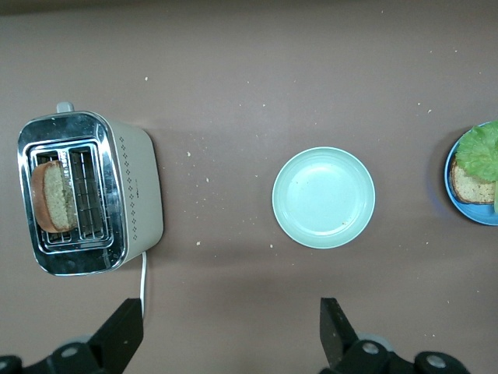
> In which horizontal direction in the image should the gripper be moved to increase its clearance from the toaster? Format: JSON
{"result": "right"}
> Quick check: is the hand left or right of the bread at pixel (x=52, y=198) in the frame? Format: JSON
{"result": "right"}
